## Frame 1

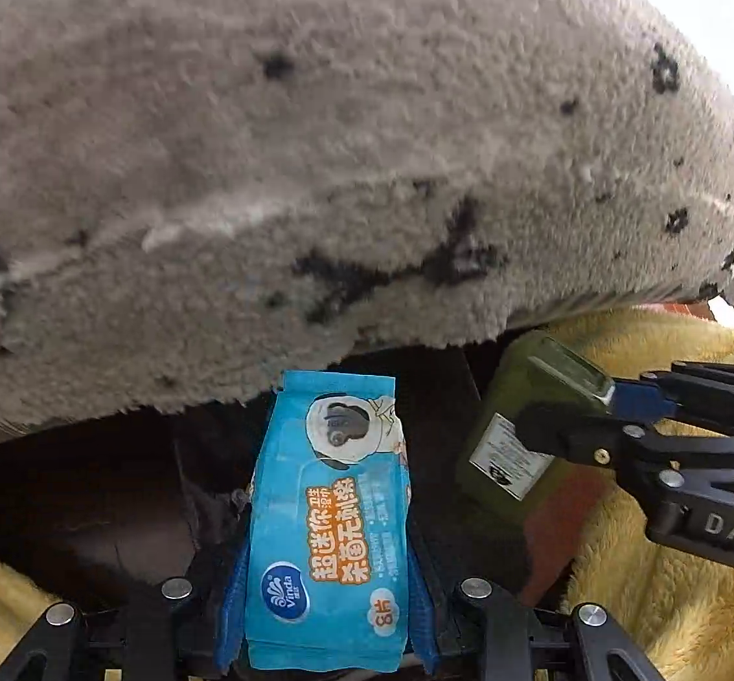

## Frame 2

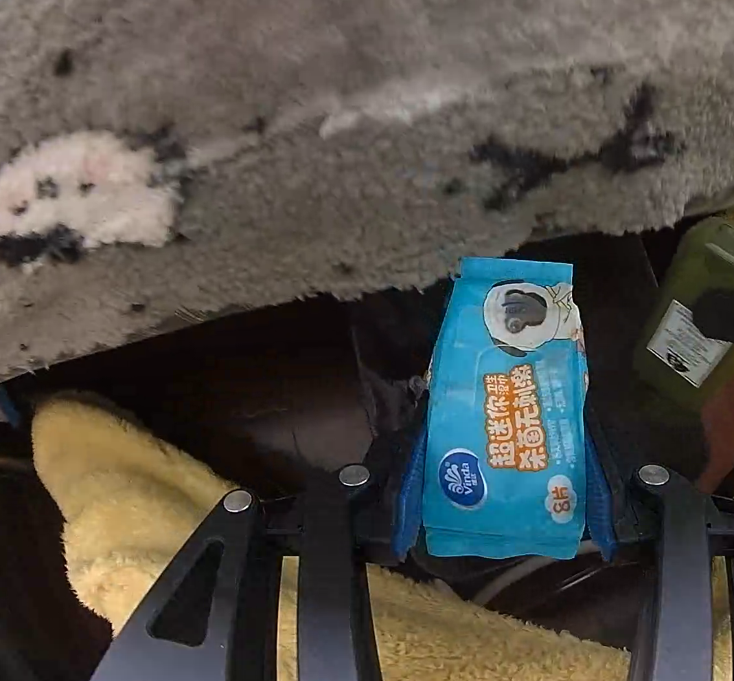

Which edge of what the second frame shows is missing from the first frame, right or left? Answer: left
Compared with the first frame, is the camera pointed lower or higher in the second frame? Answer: lower
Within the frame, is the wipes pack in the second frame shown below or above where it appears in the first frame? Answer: above
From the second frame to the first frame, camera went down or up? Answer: up
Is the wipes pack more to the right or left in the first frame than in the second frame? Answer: left
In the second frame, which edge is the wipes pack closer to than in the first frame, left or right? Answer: right
